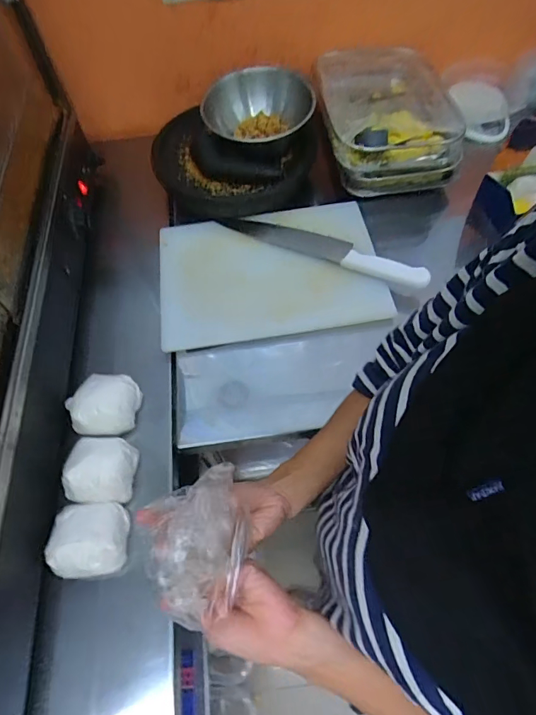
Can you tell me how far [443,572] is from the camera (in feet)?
0.889

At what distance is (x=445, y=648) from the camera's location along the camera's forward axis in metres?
0.240

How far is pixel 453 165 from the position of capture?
71.9 centimetres

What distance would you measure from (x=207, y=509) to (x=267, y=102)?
75.7cm

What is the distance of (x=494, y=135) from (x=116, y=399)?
81.5 centimetres

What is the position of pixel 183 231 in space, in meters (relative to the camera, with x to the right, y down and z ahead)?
(-0.144, -0.215, 0.741)

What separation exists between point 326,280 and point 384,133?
0.242 metres

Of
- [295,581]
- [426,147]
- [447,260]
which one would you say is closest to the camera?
[426,147]

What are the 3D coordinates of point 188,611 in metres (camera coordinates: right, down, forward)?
(-0.057, 0.183, 0.312)

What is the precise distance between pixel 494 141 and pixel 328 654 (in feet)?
2.904

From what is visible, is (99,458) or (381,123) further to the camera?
(381,123)

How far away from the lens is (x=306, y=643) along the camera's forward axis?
1.068 feet

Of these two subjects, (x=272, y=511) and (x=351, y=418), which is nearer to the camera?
(x=272, y=511)

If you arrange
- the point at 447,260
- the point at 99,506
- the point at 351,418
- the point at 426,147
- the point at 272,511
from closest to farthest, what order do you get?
the point at 272,511 → the point at 351,418 → the point at 99,506 → the point at 426,147 → the point at 447,260

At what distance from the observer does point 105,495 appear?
52.4 centimetres

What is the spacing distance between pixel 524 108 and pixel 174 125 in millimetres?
657

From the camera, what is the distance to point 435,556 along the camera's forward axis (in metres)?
0.277

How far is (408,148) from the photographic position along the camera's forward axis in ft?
2.204

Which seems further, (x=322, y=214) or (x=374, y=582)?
(x=322, y=214)

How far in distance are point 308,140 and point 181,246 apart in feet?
0.908

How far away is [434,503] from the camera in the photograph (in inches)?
11.60

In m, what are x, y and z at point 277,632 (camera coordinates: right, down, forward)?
(0.007, 0.209, 0.330)

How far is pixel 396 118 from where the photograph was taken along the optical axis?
701 mm
